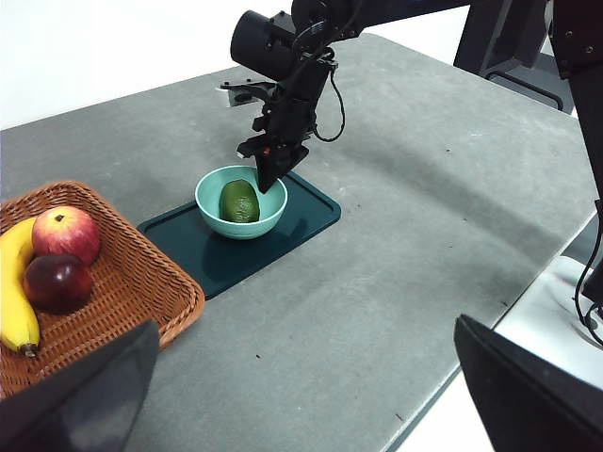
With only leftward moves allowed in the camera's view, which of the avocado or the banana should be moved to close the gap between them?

the avocado

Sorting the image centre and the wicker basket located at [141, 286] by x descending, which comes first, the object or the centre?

the centre

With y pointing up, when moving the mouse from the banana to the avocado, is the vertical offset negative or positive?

positive

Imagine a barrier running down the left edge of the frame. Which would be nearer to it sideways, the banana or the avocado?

the banana

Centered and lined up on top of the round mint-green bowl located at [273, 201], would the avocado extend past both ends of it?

no

